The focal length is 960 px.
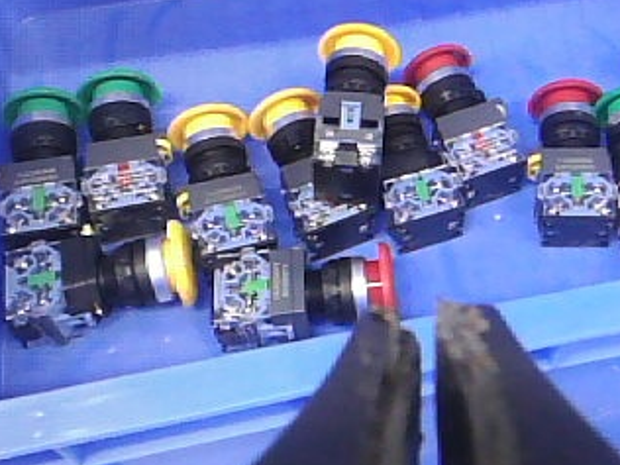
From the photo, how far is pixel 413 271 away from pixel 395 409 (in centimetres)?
35.4

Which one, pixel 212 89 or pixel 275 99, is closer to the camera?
pixel 275 99

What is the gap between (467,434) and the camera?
9.1 centimetres

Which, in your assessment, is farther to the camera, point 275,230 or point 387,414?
point 275,230

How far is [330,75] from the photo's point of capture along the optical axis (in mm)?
435

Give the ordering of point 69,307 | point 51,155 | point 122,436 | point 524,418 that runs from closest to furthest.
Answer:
point 524,418, point 122,436, point 69,307, point 51,155

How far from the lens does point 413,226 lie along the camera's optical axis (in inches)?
17.10

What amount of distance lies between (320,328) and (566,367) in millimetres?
150

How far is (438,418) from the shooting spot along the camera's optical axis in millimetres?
117

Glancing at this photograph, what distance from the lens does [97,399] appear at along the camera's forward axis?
0.253 meters

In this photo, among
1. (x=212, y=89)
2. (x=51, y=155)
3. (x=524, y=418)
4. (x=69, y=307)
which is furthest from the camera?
(x=212, y=89)

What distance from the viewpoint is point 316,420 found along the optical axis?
8.8cm

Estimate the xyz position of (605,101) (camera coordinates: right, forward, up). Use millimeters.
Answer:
(141, 447, 63)

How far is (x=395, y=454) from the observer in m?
0.089

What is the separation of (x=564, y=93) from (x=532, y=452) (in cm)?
39.9

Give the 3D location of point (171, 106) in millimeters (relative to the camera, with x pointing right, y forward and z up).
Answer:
(-71, 504, 65)

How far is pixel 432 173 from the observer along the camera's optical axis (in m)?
0.439

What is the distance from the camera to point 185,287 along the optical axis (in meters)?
0.421

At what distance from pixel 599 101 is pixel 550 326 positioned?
0.228 metres

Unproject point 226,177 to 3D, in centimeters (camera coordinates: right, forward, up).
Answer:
(-3.7, 44.3, 2.5)

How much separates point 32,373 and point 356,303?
13.9 centimetres

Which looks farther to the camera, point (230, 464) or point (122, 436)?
point (230, 464)

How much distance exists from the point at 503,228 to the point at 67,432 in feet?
0.844
